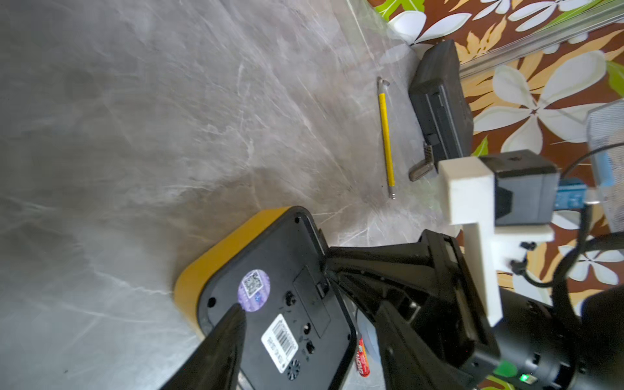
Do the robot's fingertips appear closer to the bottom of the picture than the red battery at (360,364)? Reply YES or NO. NO.
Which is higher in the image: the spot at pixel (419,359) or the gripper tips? The gripper tips.
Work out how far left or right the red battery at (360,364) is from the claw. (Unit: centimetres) Right by 6.0 centimetres.
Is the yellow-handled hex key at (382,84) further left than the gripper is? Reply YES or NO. NO.
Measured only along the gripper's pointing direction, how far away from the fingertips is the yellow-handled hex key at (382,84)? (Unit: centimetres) 32.8 centimetres.
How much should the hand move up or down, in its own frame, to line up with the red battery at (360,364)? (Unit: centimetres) Down by 20.0 centimetres.
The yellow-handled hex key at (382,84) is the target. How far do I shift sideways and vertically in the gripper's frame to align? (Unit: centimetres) Right by 11.6 centimetres, up by 7.5 centimetres.
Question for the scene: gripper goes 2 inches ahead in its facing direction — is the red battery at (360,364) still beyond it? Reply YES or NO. YES.
